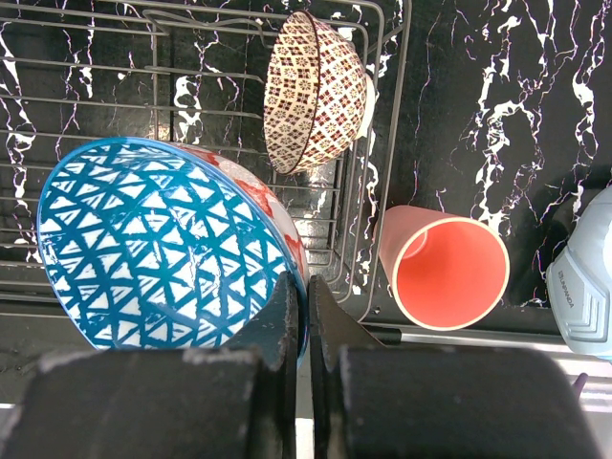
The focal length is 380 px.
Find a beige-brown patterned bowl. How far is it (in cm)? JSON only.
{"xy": [319, 86], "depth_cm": 22.9}
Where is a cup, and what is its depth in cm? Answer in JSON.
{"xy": [445, 262], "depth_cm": 33.8}
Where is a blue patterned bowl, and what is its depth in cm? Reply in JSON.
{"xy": [163, 257], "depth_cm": 18.6}
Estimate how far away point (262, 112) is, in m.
0.358
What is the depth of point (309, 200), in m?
0.382
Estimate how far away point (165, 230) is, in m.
0.181
